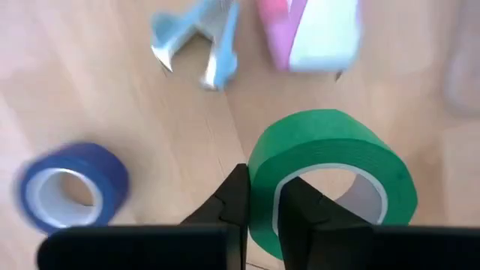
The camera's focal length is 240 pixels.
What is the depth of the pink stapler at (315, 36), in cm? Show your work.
True size ≈ 5.0 cm
Endpoints: (267, 36), (361, 36)
Size in the image = 361 − 267 = 94 px
Depth = focal length × true size ÷ size in the image = 240 × 5.0 ÷ 94 = 12.8 cm
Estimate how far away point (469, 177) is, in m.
0.188
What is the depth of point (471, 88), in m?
0.171
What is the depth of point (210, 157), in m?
0.179
